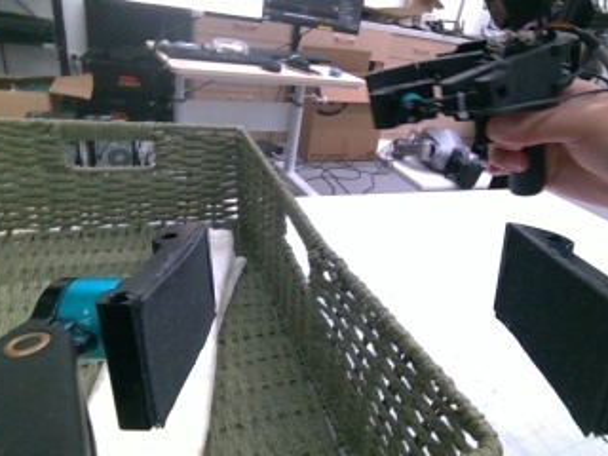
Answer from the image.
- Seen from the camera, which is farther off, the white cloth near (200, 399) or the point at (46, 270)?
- The point at (46, 270)
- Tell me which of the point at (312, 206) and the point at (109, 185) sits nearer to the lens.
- The point at (109, 185)
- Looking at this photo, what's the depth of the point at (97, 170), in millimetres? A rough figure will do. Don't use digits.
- Four hundred fourteen millimetres
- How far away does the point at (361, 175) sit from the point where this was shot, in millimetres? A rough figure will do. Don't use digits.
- Two thousand five hundred seventy millimetres
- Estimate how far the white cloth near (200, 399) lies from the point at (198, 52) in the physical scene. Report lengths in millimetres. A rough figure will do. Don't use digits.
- One thousand six hundred thirty millimetres
